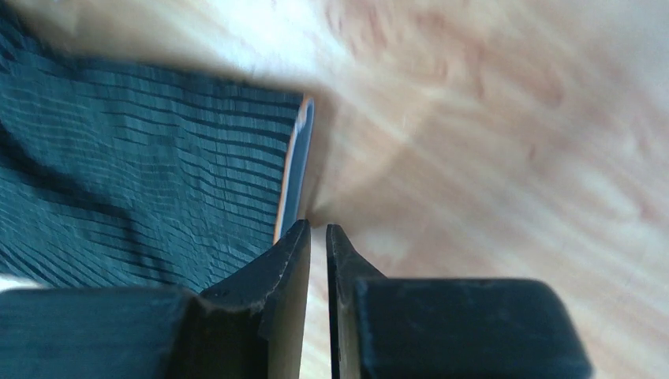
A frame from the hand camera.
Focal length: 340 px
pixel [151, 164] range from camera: 15 cm.
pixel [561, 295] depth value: 14 cm.
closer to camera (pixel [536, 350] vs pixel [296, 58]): Pixel [536, 350].
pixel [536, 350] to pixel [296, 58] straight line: 12 cm.
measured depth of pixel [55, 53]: 15 cm.
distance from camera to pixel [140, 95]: 14 cm.
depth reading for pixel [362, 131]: 13 cm.
